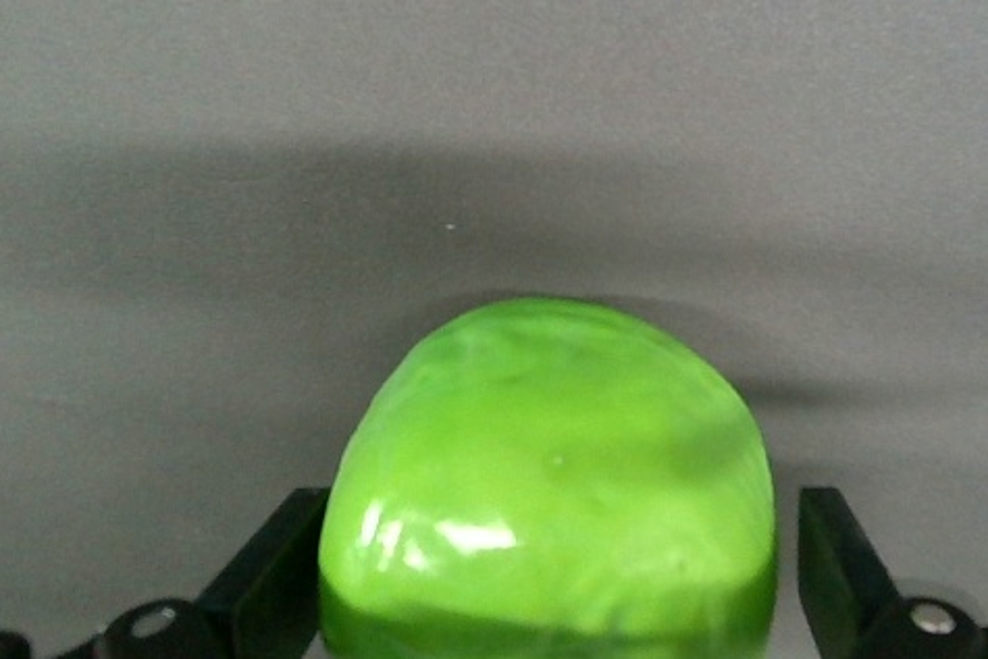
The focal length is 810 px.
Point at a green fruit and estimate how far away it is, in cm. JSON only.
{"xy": [550, 531], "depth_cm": 11.1}
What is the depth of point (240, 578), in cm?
11.8
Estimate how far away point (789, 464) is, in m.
0.17
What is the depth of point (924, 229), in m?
0.16
